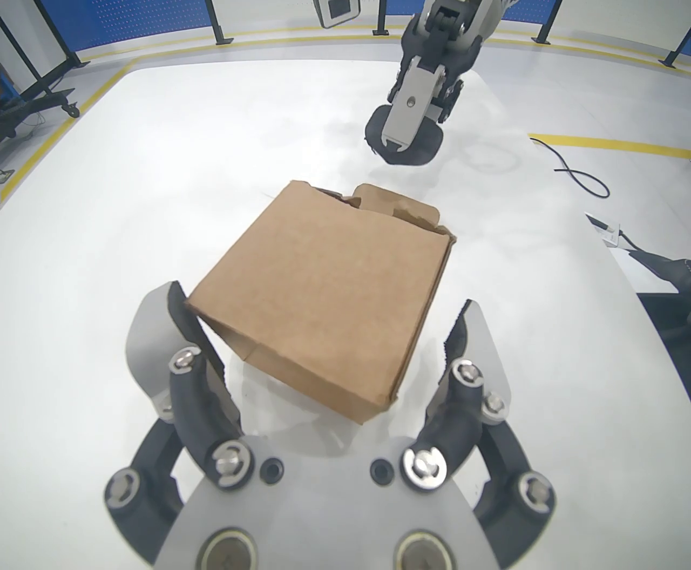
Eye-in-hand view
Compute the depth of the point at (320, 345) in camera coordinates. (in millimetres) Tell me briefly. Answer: The point at (320, 345) sits 85 millimetres from the camera.
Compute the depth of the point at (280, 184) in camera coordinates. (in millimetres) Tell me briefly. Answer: The point at (280, 184) sits 254 millimetres from the camera.
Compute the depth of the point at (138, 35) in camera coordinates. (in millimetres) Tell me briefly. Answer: The point at (138, 35) sits 2119 millimetres from the camera.
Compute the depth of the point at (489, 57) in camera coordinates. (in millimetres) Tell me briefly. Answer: The point at (489, 57) sits 1902 millimetres from the camera.
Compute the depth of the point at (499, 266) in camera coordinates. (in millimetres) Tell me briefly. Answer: The point at (499, 266) sits 203 millimetres from the camera.
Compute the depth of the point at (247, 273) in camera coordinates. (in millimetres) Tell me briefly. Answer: The point at (247, 273) sits 99 millimetres from the camera.
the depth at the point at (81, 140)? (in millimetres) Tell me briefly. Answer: The point at (81, 140) has a depth from the camera of 301 millimetres.
